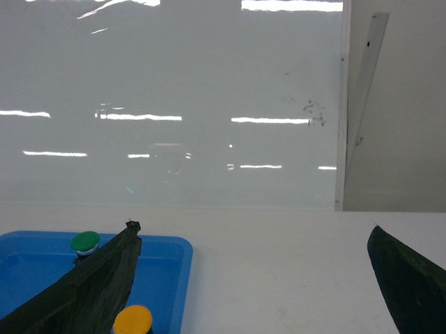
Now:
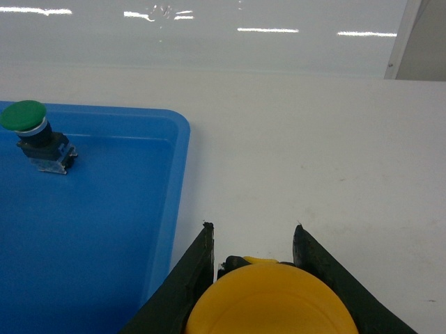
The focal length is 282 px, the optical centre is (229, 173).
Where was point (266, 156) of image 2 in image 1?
[248, 270]
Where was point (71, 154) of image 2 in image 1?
hidden
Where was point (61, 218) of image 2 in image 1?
hidden
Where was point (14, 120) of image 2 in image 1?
[81, 244]
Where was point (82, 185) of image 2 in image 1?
hidden
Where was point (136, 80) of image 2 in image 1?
[153, 215]
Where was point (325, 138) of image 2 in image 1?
[292, 256]
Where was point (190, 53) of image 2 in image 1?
[193, 195]
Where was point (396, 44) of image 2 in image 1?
[337, 187]
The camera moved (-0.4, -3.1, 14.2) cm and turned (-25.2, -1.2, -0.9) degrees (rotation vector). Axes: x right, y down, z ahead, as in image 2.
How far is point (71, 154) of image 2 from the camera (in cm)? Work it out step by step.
In image 1: hidden, so can't triangulate
Depth ≈ 30.9 cm
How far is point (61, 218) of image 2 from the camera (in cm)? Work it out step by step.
In image 1: hidden, so can't triangulate
Depth ≈ 27.4 cm
